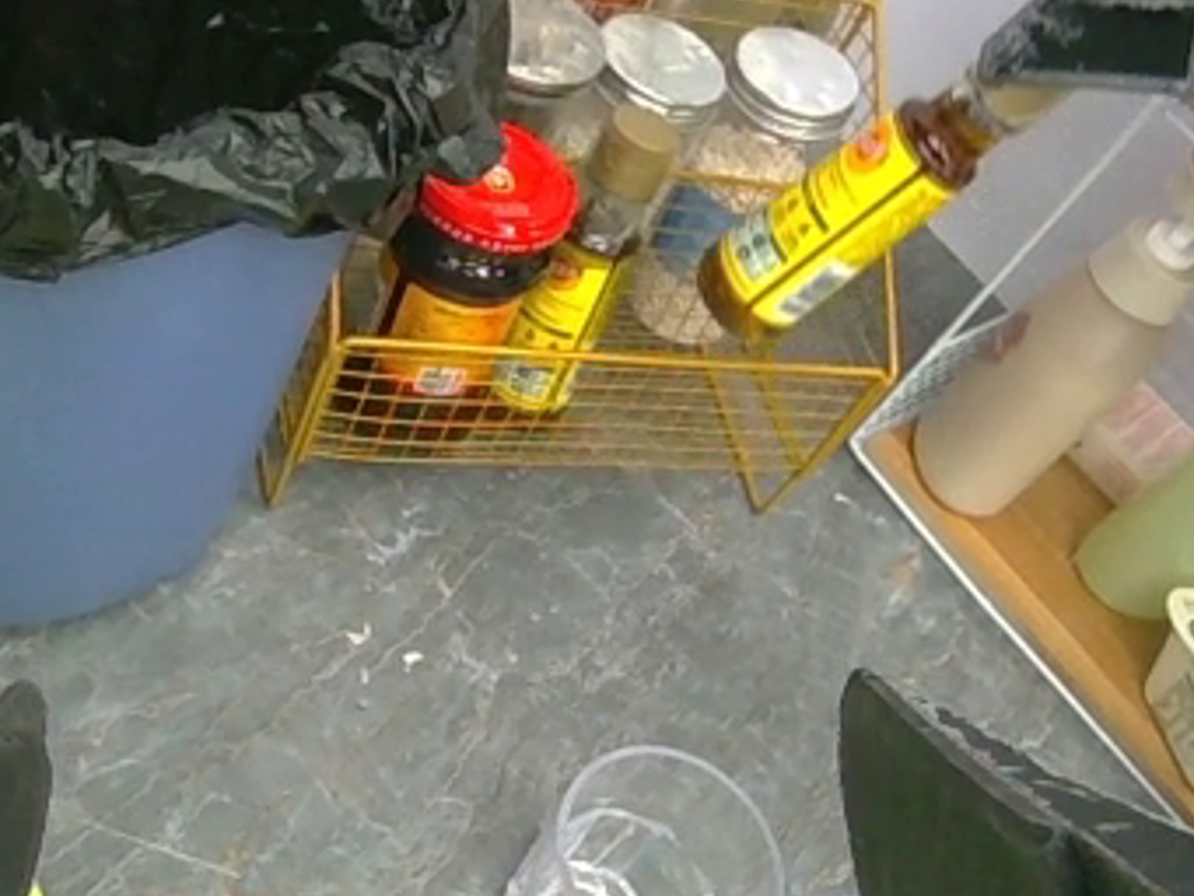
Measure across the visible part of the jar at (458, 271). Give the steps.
True size ≈ 11.3 cm
Edge pixels: (395, 394), (531, 133)
Size in the image = √((531 - 395)² + (394 - 133)²) = 294 px
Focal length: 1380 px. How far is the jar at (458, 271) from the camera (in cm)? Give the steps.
Distance = focal length × true size / size in the image = 1380 × 11.3 / 294 = 53.0 cm
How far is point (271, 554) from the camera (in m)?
0.59
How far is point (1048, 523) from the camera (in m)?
0.74
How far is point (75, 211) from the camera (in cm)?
30.0
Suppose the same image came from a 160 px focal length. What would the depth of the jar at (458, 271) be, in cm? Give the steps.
Distance = focal length × true size / size in the image = 160 × 11.3 / 294 = 6.1 cm
